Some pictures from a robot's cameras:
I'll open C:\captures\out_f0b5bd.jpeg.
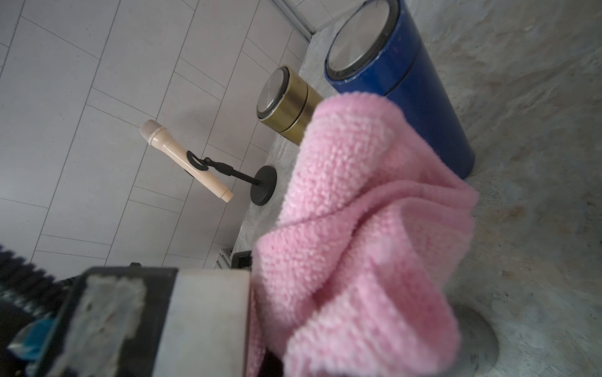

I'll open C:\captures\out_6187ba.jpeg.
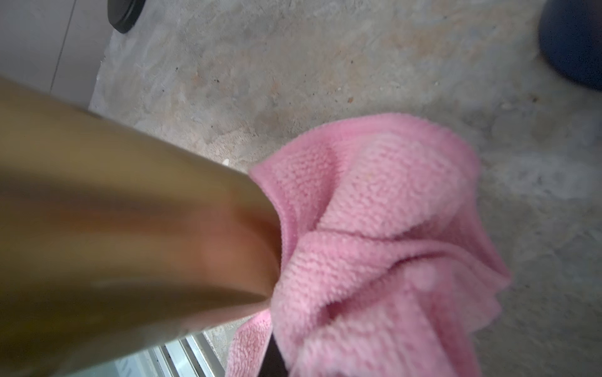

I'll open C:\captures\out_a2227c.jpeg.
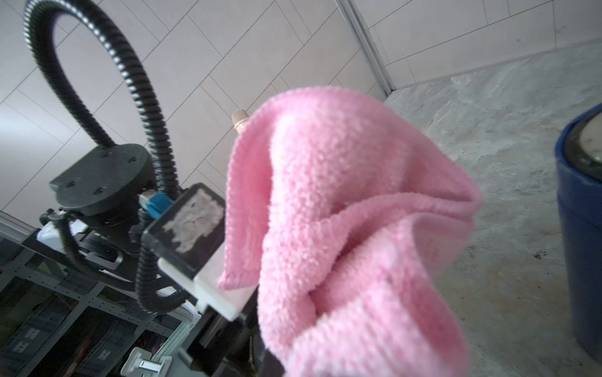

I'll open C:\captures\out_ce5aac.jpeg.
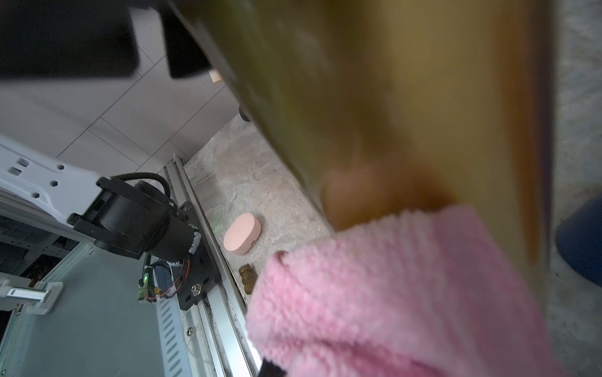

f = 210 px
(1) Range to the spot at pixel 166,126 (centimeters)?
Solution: 54.8 cm.
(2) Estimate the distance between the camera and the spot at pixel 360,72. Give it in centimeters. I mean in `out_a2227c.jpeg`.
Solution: 74.7 cm.
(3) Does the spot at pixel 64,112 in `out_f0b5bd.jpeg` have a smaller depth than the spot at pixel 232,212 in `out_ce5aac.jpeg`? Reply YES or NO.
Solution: NO.
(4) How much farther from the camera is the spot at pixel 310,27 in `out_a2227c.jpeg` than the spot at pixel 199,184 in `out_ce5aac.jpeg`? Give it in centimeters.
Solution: 18.2 cm.
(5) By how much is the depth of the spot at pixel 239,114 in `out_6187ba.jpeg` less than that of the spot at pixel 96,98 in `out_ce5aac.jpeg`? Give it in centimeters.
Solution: 26.0 cm.
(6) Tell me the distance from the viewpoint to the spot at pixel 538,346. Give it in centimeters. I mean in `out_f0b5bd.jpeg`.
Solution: 19.5 cm.
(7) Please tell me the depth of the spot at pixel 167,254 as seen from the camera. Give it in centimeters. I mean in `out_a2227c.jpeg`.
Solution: 7.8 cm.
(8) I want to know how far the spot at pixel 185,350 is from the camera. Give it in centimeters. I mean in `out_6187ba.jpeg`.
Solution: 20.2 cm.
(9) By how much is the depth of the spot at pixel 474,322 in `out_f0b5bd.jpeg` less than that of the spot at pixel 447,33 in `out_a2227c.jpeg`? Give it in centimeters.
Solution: 28.8 cm.
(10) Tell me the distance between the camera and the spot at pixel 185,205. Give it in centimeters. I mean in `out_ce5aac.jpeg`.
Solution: 43.9 cm.
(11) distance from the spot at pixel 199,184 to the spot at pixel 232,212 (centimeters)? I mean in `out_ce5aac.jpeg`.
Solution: 14.7 cm.
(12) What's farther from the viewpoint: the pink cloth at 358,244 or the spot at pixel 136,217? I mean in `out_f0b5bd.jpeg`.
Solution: The spot at pixel 136,217.
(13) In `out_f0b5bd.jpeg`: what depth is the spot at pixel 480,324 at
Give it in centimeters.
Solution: 21.5 cm.
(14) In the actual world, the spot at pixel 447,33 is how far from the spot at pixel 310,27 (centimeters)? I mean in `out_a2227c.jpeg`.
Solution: 37.1 cm.
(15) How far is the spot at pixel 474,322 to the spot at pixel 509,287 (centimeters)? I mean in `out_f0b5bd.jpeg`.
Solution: 5.1 cm.
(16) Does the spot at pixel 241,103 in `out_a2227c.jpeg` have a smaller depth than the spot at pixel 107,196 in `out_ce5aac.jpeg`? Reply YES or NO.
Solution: NO.
